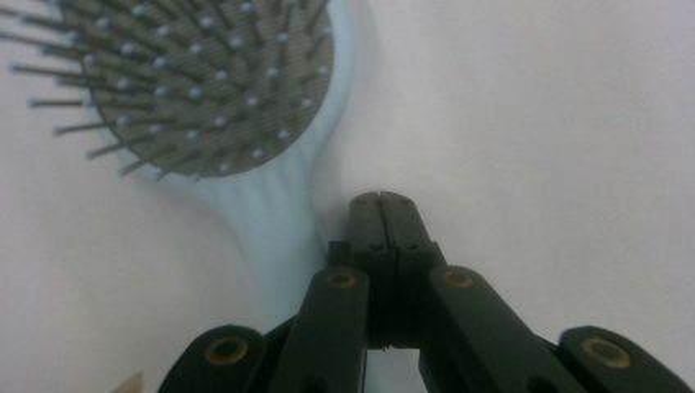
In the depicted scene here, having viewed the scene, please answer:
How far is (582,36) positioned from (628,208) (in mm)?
70

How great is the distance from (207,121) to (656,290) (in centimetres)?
18.6

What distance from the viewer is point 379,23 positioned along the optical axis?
0.130 m

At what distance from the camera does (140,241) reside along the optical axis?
0.440ft

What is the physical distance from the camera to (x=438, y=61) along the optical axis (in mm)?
133

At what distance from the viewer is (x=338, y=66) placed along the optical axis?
122 mm

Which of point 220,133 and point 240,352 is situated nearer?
point 240,352

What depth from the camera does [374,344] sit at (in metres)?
0.081

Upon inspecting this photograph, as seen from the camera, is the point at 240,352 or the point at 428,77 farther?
the point at 428,77

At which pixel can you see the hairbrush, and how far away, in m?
[213, 90], 0.093 m

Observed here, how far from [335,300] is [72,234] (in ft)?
0.398

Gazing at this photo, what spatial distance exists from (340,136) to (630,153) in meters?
0.115

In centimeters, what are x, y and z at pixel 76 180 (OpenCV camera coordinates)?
(-9.9, -0.6, 12.9)

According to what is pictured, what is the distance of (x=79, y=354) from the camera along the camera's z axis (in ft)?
0.451

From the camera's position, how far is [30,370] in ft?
0.450

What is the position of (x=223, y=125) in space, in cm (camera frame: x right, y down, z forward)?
(-3.3, -1.9, 9.5)

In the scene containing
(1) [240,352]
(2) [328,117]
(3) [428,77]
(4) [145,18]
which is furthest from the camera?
(3) [428,77]

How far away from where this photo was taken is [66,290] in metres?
0.134
